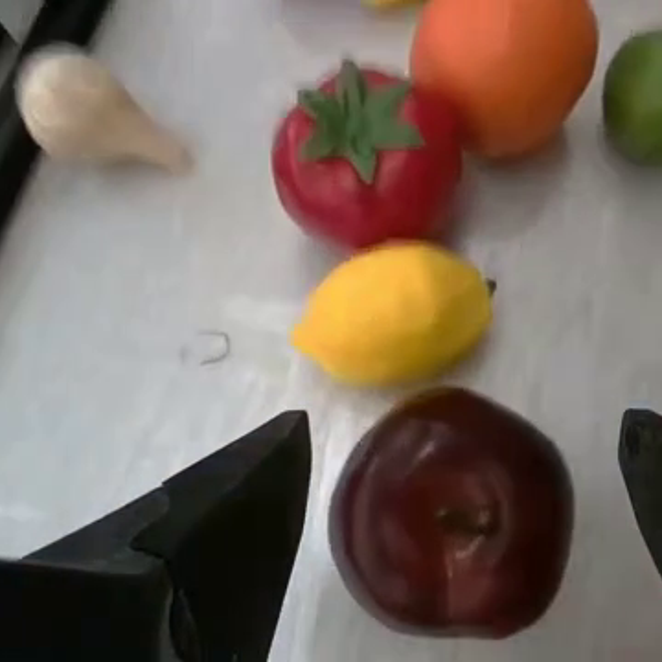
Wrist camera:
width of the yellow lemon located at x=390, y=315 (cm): 6
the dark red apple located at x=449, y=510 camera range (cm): 14
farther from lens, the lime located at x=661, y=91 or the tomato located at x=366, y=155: lime
